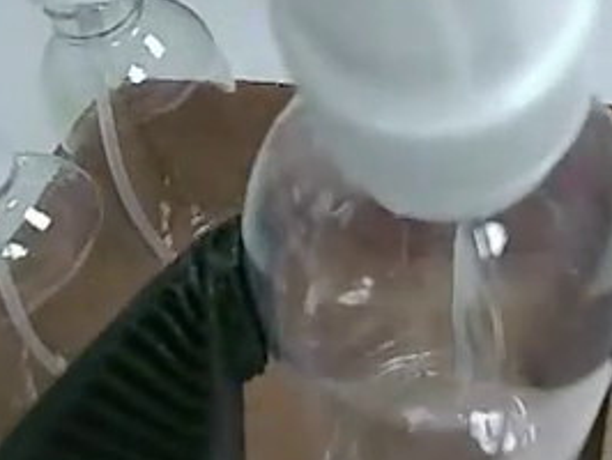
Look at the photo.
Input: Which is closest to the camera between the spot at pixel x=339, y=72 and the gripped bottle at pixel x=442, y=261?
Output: the spot at pixel x=339, y=72
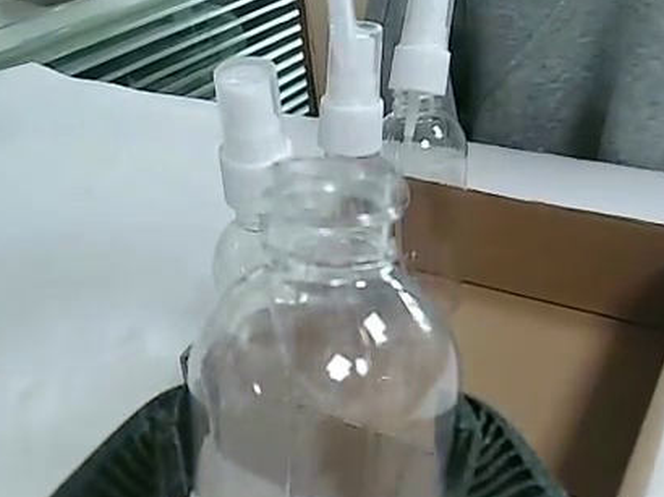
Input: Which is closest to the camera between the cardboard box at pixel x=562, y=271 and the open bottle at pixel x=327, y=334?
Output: the open bottle
